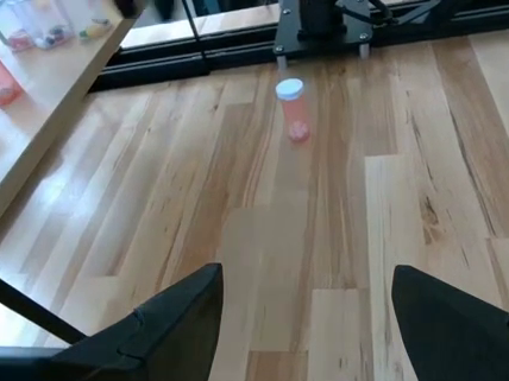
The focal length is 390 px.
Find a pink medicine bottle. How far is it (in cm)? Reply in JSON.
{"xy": [290, 89], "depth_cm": 36.6}
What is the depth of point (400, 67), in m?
0.46
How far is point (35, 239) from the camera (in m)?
0.40
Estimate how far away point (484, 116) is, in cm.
37.5
